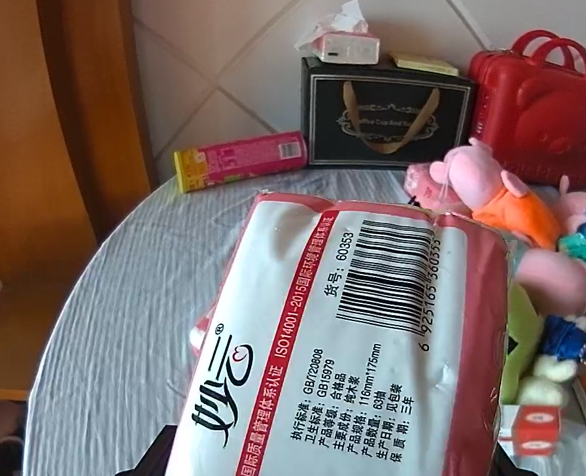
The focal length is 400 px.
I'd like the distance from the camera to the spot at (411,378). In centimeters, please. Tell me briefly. Depth: 8 cm.
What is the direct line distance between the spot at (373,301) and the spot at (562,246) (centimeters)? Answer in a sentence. That's roughly 42 cm.
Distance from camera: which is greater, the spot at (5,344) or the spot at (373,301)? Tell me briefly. Looks like the spot at (5,344).
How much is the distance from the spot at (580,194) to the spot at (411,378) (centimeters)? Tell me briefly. Just about 57 cm.
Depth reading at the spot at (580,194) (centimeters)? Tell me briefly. 48 cm, roughly.
